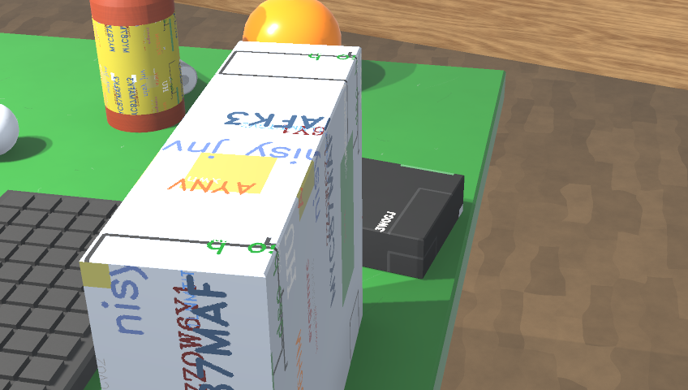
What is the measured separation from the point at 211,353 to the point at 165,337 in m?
0.016

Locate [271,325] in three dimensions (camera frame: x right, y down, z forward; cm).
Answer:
(-2.3, 4.1, 30.9)

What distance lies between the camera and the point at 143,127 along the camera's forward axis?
747 millimetres

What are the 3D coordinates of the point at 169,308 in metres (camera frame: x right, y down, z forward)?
(-0.055, 0.036, 0.309)

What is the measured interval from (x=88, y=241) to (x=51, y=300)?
64mm

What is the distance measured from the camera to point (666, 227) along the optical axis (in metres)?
2.253

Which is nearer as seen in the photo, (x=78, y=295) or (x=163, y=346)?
(x=163, y=346)

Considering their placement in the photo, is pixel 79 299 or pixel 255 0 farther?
pixel 255 0

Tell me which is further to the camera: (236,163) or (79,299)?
(79,299)

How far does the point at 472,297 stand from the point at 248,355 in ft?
5.713

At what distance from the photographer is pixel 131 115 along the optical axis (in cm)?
74.2

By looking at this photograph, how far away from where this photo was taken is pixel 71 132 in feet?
2.464

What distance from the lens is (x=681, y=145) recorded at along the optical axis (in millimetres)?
2615

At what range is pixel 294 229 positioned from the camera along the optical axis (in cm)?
33.4

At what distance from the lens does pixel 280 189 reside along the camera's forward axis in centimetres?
34.2

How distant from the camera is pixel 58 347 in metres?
0.494

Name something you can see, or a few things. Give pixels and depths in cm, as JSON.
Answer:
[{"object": "box", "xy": [406, 215], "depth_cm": 58.1}]

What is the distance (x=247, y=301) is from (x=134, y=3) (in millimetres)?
449
